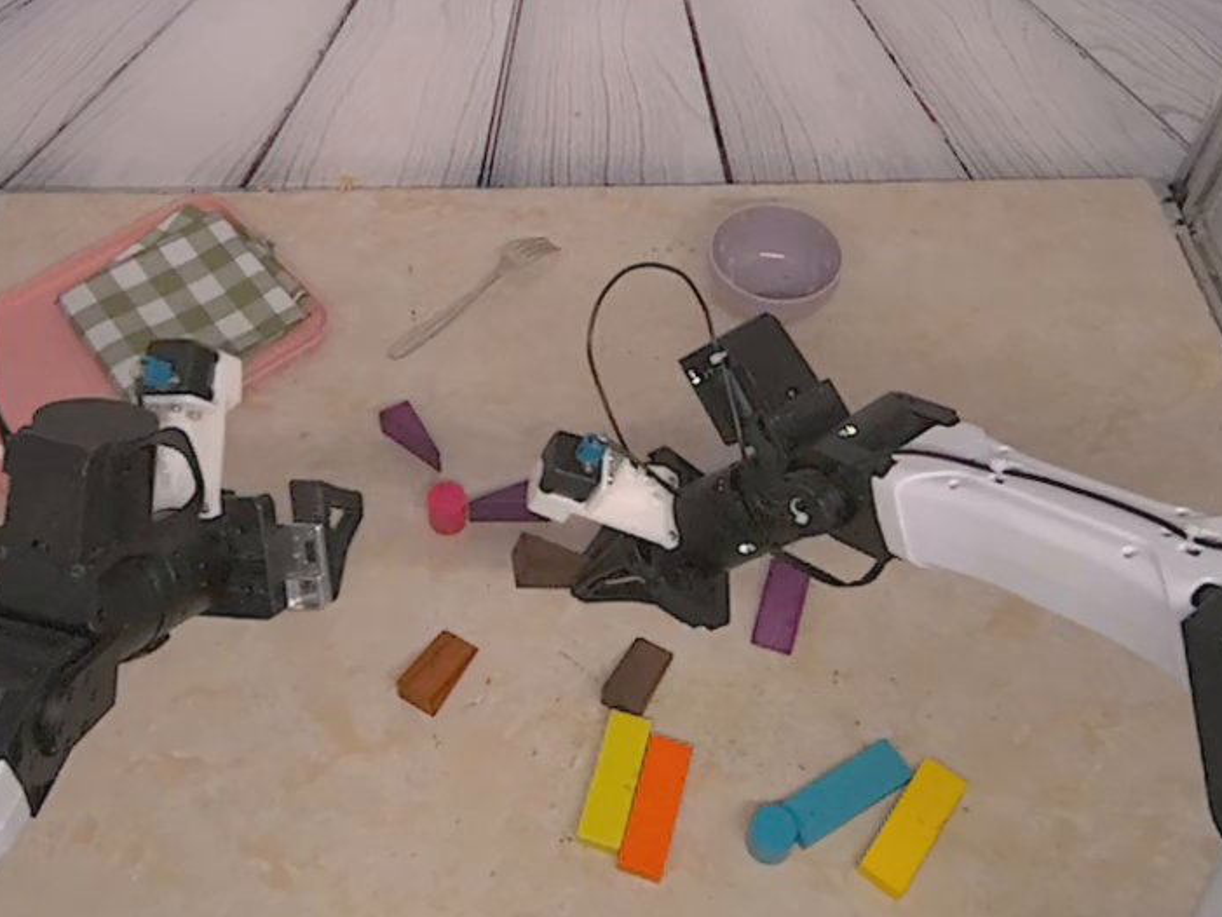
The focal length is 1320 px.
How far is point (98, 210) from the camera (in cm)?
123.6
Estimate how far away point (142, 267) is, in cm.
116.2
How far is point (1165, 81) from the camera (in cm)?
118.5
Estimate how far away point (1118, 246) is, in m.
1.201
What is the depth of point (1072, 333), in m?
1.130
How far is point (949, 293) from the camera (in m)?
1.181
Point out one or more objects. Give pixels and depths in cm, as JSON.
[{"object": "purple block", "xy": [780, 619], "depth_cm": 94.9}, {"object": "yellow long block", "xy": [910, 828], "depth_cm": 85.0}, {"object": "orange long block", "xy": [652, 827], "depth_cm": 85.6}, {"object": "teal cylinder block", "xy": [881, 769], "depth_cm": 88.6}, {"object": "dark brown block", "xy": [640, 666], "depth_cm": 92.9}, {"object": "orange brown block", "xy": [431, 682], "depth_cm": 91.1}]
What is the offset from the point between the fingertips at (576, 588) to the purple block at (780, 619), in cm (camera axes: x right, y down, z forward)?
15.2, 4.2, 8.7
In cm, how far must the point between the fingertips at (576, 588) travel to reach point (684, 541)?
11.0
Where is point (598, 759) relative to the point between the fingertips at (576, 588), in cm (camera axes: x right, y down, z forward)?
1.6, 11.8, 1.9
